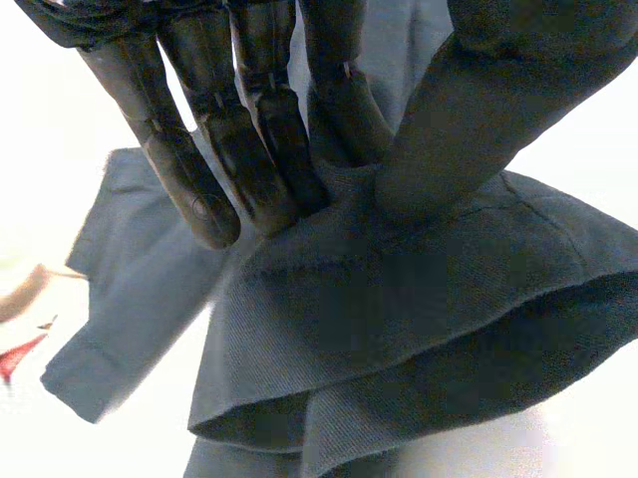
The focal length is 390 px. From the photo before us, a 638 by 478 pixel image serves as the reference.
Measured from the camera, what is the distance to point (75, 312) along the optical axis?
357 millimetres

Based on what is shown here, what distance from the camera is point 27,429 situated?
0.288m

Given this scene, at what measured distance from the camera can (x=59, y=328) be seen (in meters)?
0.351

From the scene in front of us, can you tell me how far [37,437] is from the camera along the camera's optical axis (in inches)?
11.07

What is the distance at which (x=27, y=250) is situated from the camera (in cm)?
44.4

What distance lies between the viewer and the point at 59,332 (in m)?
0.348

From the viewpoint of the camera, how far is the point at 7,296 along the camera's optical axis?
0.362 m

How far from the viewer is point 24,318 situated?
1.188 ft

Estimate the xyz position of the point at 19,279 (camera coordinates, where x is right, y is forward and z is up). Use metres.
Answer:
(-0.288, 0.372, -0.036)

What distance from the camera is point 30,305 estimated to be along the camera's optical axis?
0.375 meters
